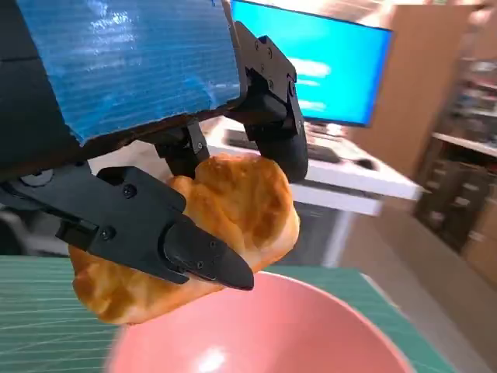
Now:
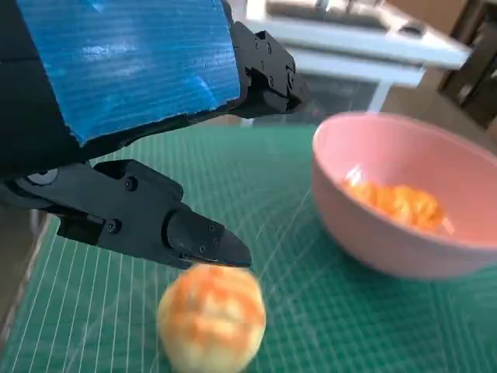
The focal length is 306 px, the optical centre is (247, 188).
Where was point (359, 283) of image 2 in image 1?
out of view
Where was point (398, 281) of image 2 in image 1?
out of view
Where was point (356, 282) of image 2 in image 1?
out of view
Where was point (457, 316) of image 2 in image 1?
out of view
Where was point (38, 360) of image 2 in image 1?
out of view
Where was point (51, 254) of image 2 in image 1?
out of view
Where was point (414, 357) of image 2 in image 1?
out of view
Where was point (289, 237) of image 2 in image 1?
out of view
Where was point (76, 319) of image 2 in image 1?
out of view
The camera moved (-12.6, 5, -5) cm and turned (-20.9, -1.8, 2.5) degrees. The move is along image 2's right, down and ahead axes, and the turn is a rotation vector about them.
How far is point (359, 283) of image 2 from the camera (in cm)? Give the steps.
In image 1: out of view, so can't triangulate
Estimated depth ≈ 27.6 cm
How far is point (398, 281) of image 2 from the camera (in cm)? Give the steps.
In image 1: out of view, so can't triangulate
Estimated depth ≈ 28.3 cm
